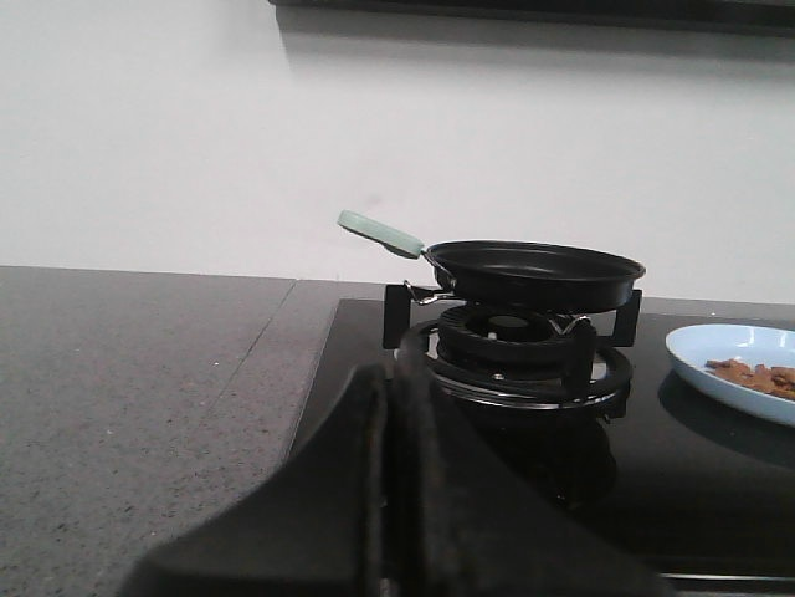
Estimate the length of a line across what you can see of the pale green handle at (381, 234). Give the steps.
Actual size ≈ 6.2 cm
Edges: (340, 217), (421, 252)
Size in pixels = sqrt((421 - 340)^2 + (252 - 217)^2) = 88 px
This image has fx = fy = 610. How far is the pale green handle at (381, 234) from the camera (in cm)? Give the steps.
Distance = focal length * actual size / size in pixels = 610 * 6.2 / 88 = 43.0 cm
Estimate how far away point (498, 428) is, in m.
0.384
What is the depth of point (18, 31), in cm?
68.4
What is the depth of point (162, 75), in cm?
69.9
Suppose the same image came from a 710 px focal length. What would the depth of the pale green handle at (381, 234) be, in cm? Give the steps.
Distance = focal length * actual size / size in pixels = 710 * 6.2 / 88 = 50.0 cm
